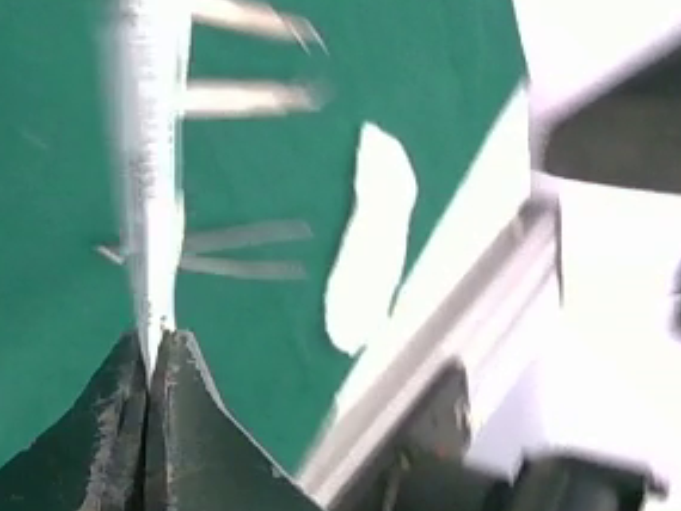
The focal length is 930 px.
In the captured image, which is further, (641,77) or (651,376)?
(651,376)

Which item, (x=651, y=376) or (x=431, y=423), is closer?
(x=431, y=423)

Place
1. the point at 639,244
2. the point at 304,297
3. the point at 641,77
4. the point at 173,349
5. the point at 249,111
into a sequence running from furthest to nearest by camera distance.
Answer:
the point at 639,244 > the point at 304,297 > the point at 249,111 > the point at 641,77 > the point at 173,349

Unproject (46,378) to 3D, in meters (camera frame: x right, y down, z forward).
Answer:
(-0.104, 0.044, 0.322)

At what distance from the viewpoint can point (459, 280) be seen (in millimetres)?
642

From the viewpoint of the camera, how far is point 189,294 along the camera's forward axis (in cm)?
38.5

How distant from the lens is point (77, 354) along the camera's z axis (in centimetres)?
33.4

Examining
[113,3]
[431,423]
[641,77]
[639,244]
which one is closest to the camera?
[641,77]

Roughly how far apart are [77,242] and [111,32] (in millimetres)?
76

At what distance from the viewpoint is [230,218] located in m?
0.399

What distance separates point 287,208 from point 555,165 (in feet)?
0.727

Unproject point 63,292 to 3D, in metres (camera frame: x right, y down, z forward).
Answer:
(-0.098, 0.013, 0.322)

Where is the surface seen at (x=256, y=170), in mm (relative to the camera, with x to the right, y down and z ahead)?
(-38, -38, 412)

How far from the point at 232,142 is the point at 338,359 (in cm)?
15.3

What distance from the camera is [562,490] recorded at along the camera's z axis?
505 millimetres

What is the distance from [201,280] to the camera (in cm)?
39.0

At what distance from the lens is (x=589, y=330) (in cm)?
82.1

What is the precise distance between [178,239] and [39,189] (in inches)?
3.04

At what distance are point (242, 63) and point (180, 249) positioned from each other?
0.084 meters

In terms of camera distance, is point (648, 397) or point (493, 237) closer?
point (493, 237)

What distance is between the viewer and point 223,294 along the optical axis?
0.405 metres

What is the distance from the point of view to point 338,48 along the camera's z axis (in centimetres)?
45.2

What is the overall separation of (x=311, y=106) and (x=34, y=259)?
0.575 feet
